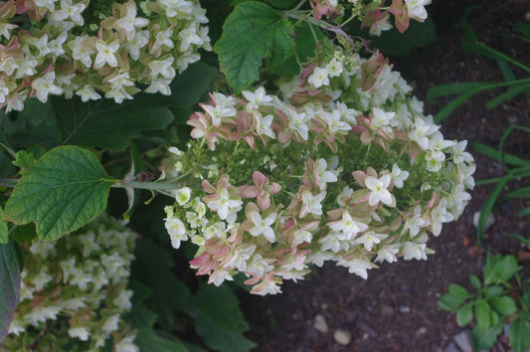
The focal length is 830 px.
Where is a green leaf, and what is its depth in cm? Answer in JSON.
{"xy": [107, 121], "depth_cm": 78.1}
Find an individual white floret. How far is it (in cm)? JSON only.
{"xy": [357, 266], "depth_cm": 66.5}
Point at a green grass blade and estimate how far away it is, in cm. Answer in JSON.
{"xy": [489, 209], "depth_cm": 98.4}
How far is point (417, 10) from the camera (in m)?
0.63
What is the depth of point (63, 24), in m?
0.64
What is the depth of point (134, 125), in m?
0.78
